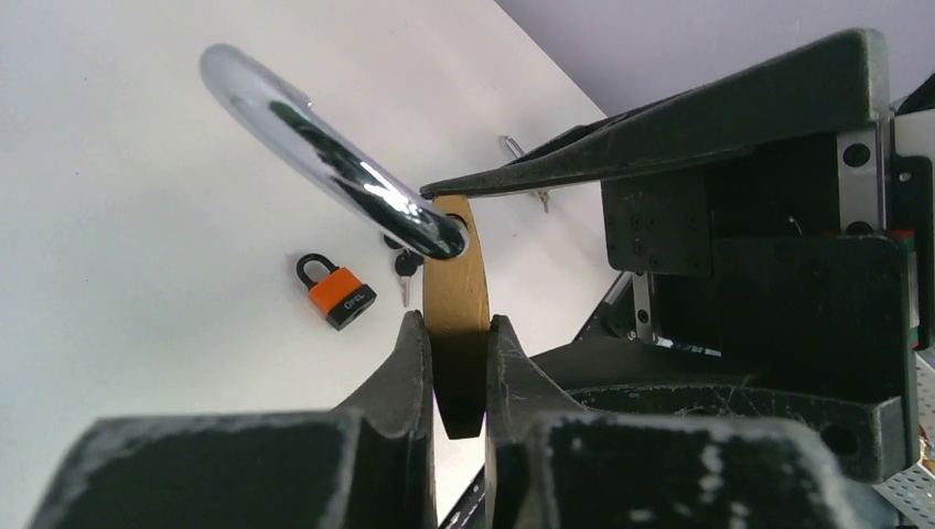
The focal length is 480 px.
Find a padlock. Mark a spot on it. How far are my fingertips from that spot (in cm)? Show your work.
Where the fingertips would meet: pixel (464, 323), depth: about 14.9 cm
Padlock: pixel (342, 297), depth: about 40.9 cm
Ahead = object depth - fingertip depth = 40.9 - 14.9 = 26.0 cm
Right of the fingertips: about -10.9 cm
Down from the fingertips: about 0.9 cm
Distance = sqrt(ahead^2 + right^2 + down^2) = sqrt(26.0^2 + (-10.9)^2 + 0.9^2) = 28.2 cm
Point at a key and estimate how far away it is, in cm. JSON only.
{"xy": [410, 269], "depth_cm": 47.4}
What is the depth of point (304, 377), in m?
0.388
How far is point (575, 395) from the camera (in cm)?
14.5
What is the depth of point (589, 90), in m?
0.833
